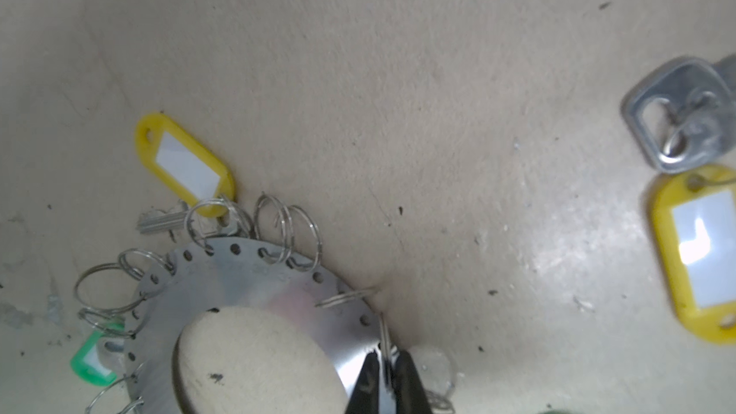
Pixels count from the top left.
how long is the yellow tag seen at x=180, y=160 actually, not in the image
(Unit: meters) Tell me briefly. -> The actual length of the yellow tag seen at x=180, y=160 is close to 0.042 m.
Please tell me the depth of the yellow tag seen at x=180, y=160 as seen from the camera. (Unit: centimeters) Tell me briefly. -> The yellow tag seen at x=180, y=160 lies at roughly 11.2 cm from the camera.
